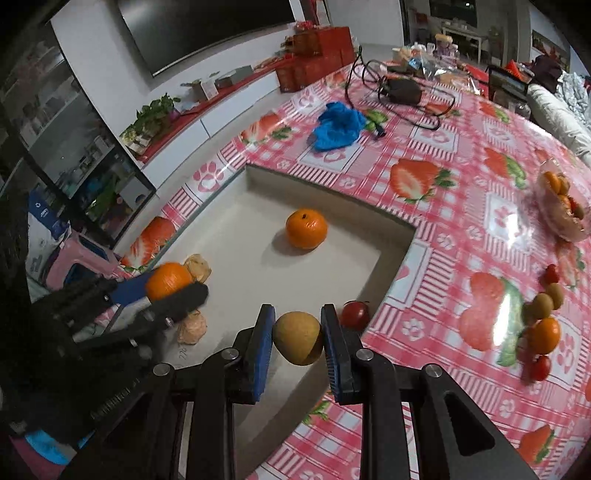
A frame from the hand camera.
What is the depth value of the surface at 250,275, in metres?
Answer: about 0.211 m
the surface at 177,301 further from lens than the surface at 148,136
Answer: no
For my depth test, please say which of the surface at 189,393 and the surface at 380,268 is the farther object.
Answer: the surface at 380,268
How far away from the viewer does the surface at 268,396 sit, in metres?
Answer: about 0.152 m
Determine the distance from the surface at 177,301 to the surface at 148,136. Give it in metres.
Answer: about 1.620 m
